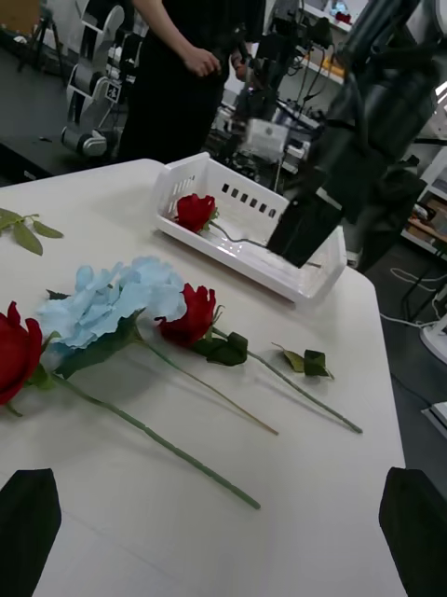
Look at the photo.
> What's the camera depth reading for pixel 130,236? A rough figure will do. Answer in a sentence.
Pixel 130,236 lies at roughly 25 inches from the camera.
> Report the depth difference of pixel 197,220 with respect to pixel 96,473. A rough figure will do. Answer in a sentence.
Pixel 197,220 is farther from the camera than pixel 96,473 by 16 inches.
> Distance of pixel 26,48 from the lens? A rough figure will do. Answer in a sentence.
The depth of pixel 26,48 is 167 inches.
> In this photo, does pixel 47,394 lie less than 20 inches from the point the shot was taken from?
yes
